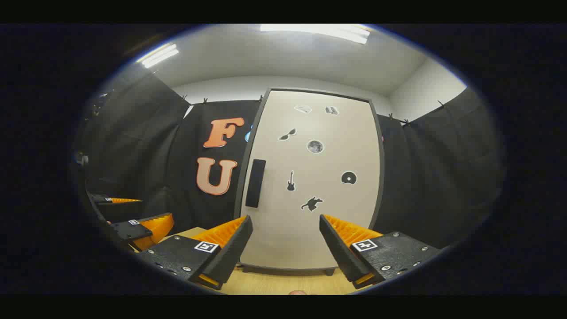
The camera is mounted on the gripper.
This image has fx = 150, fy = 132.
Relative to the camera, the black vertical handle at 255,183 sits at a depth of 0.340 m.
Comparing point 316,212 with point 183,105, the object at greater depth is point 183,105.
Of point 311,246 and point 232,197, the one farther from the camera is point 232,197.
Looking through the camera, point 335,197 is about 0.333 m away.
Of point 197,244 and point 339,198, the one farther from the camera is point 339,198.
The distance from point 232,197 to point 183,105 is 0.892 m.
